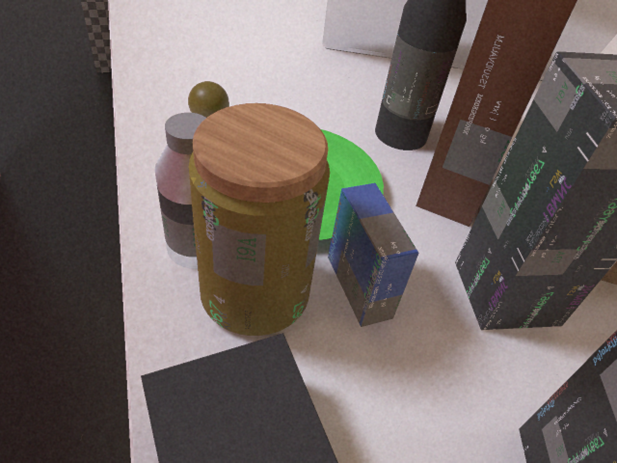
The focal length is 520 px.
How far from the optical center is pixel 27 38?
5.816 ft

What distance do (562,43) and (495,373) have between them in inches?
18.00

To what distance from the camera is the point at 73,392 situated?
95.7 centimetres

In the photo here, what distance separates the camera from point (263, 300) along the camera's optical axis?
347 millimetres

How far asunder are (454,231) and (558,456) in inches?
8.86

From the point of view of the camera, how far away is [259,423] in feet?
0.933

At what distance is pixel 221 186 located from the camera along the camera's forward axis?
0.927ft

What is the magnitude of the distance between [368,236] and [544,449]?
0.173m

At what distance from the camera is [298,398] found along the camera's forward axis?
0.973ft

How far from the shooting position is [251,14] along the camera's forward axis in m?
0.741

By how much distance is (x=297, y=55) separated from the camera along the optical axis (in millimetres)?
676

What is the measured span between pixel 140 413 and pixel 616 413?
0.278m

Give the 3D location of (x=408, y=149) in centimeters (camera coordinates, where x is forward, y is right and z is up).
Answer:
(55.9, 10.9, 9.0)

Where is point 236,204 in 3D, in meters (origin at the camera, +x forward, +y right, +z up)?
(0.287, -0.040, 0.015)

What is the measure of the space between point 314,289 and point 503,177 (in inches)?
6.64

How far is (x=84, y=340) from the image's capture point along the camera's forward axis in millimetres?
1031

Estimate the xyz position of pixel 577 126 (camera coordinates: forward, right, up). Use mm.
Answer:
(289, 153, 59)
